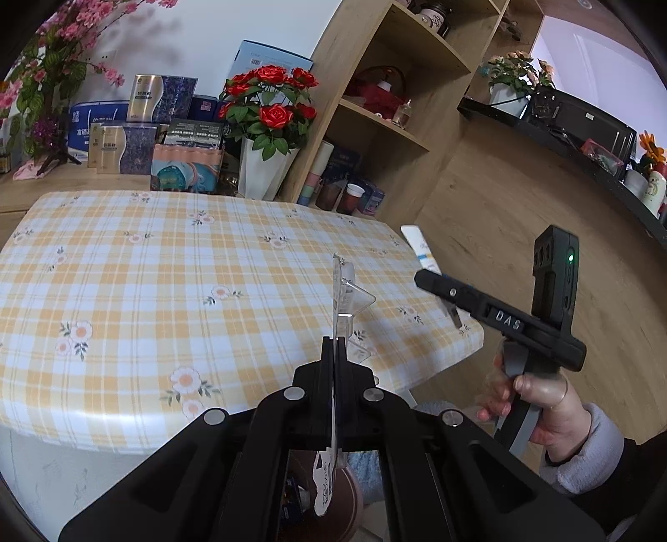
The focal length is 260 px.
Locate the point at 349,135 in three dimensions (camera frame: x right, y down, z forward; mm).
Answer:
(78, -621, 1004)

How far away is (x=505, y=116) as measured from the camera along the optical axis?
0.55 metres

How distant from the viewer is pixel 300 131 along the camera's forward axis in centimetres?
60.5

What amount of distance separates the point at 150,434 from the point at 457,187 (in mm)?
1077

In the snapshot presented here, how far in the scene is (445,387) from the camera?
33.86 inches

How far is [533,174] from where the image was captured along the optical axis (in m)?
0.59

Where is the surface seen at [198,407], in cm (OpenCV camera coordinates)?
(-15.3, 15.0, 23.9)

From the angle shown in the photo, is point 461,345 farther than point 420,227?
No

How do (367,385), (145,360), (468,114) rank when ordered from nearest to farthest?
(367,385), (145,360), (468,114)

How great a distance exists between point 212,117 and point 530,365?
3.227ft

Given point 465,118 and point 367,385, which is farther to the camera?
point 465,118

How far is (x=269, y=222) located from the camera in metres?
0.63

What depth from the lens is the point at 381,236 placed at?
0.86 metres

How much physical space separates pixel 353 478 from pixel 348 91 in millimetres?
1169

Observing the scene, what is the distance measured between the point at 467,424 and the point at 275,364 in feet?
1.01

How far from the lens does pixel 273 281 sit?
465mm

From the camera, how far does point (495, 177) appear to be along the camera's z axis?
28.19 inches
